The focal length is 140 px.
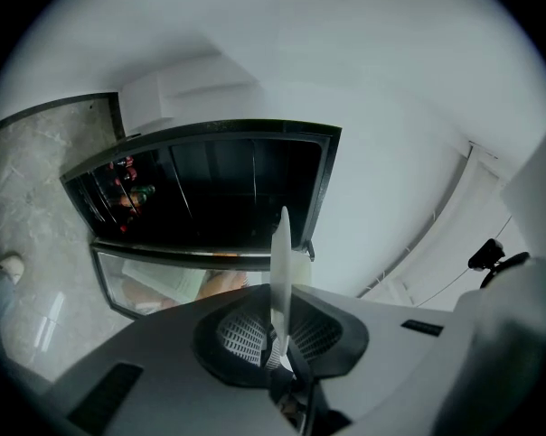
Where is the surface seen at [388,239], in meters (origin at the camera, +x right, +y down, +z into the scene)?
(1.176, 0.223, 1.127)

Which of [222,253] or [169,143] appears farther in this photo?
[222,253]

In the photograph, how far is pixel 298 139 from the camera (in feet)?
0.731

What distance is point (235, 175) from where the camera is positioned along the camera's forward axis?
56.2 centimetres

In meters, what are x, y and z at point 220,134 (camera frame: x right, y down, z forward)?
(-0.093, -0.146, 0.208)

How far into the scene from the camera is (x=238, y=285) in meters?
0.793

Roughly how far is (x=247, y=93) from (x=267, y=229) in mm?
599

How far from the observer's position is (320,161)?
0.789ft

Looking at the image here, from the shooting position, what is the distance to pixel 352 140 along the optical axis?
23.67 inches

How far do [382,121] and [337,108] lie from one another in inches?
11.14

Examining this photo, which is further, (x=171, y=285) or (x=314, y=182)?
(x=171, y=285)

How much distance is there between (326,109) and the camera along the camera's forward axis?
516 millimetres

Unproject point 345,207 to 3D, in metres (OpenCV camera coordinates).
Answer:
(0.502, -0.076, 0.868)

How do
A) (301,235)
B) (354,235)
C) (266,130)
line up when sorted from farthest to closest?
(354,235) → (301,235) → (266,130)

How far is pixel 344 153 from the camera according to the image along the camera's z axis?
0.650 meters

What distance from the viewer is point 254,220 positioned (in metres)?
0.500

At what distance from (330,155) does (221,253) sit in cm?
39.1

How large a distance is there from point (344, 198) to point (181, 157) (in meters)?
0.933

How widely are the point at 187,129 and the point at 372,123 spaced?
0.830 meters

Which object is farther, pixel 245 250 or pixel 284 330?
pixel 245 250

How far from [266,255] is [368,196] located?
0.836 metres

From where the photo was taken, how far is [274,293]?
10.3 centimetres

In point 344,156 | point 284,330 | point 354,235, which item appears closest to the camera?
point 284,330
